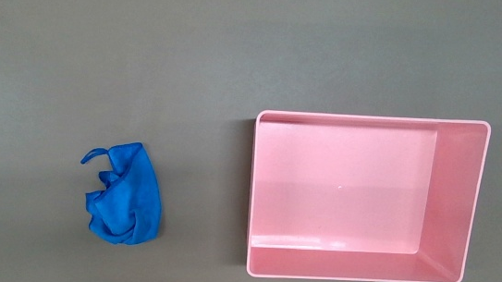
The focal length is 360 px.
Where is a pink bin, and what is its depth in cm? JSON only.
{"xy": [363, 198], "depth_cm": 60.5}
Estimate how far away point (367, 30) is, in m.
0.555
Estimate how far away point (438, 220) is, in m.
0.576
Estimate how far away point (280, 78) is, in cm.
57.1
